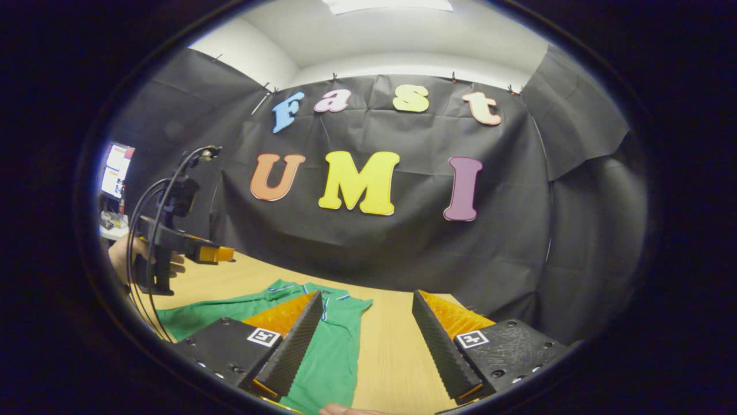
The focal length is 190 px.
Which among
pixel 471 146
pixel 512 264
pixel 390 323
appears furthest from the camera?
pixel 471 146

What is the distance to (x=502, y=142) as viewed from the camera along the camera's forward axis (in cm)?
63.1

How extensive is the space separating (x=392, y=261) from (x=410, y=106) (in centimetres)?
85.1

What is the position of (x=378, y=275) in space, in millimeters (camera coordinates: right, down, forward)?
(35, 297, 728)

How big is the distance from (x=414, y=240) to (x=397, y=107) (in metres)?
0.74

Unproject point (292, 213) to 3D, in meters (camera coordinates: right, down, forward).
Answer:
(-0.355, 0.003, 0.790)

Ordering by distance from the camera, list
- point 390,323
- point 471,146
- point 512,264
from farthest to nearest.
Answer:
1. point 471,146
2. point 512,264
3. point 390,323

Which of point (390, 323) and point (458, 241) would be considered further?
point (458, 241)

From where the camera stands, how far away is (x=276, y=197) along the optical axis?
810mm

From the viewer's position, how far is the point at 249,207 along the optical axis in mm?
809

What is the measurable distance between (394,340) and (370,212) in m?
0.54

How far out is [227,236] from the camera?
2.723 ft

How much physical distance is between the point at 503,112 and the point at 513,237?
0.75 metres

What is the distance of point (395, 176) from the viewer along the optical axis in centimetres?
73.7

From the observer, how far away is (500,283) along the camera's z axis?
55.9 cm

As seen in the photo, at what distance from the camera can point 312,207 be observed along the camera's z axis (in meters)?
0.79

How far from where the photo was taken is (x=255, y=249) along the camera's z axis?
0.80 m

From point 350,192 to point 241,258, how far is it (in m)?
0.64

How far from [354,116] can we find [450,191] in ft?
2.09

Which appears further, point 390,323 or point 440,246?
point 440,246

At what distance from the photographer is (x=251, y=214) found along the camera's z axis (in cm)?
80.9

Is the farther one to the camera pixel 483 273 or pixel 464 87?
pixel 464 87

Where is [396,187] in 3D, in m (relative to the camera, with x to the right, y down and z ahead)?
(0.106, -0.119, 0.731)
